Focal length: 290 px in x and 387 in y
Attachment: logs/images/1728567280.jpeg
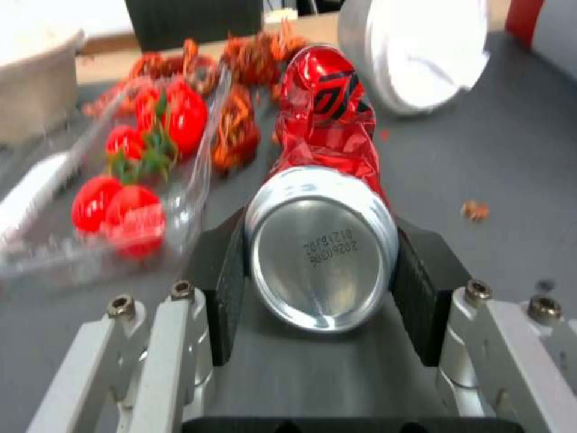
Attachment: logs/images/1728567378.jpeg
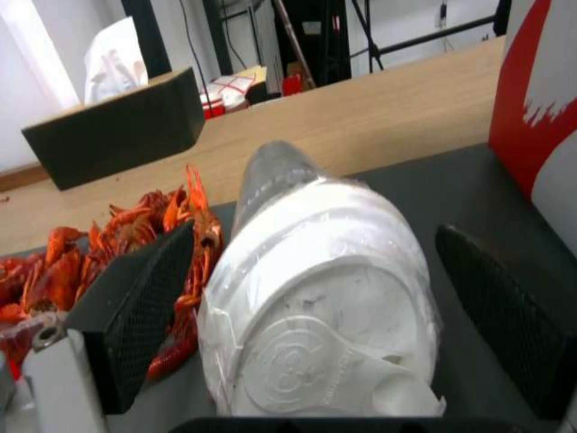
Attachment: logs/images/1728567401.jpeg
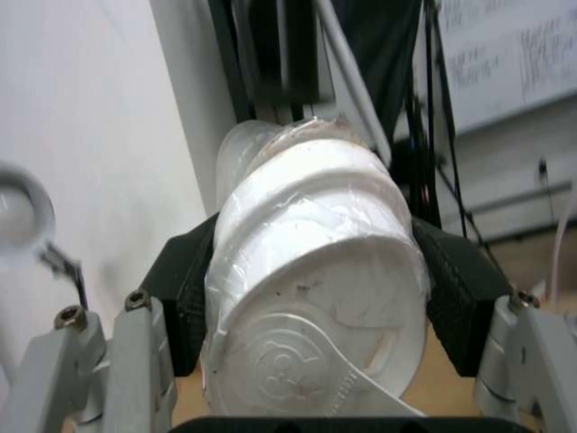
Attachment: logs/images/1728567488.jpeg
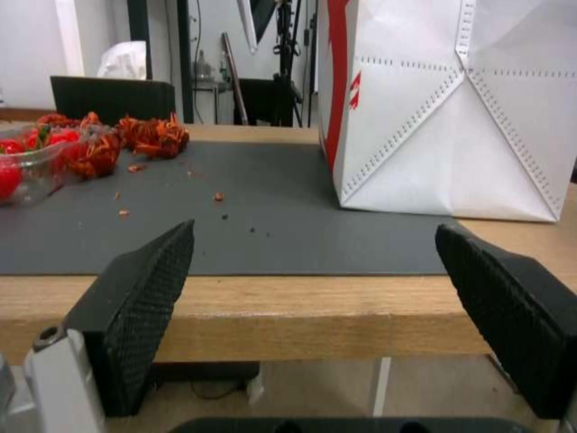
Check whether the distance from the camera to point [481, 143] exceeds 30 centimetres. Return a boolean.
false

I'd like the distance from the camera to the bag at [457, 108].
22.8 centimetres

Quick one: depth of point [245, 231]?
21.1 centimetres

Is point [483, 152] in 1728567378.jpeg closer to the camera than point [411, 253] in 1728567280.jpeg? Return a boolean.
false

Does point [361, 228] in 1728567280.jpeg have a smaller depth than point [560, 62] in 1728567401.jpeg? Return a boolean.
true

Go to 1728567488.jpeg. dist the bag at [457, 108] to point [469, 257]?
16.3 centimetres

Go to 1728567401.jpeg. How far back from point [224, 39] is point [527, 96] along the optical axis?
120.9 centimetres

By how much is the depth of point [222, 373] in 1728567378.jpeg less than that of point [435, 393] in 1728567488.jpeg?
105.4 centimetres

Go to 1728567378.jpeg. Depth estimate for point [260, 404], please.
9.4 centimetres

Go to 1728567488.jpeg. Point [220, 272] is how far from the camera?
16.3 centimetres

